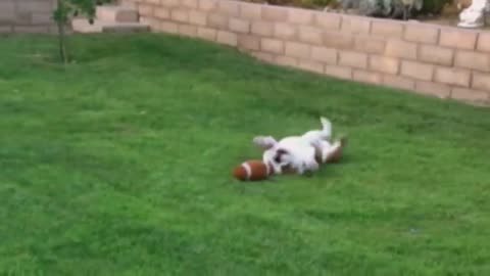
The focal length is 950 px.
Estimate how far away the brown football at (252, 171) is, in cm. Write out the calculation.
Edges: (232, 171), (272, 171)
True span ~ 18.6 cm
Apparent span = 272 - 232 = 40 px
Distance from the camera = focal length * true span / apparent span = 950 * 18.6 / 40 = 441.8 cm
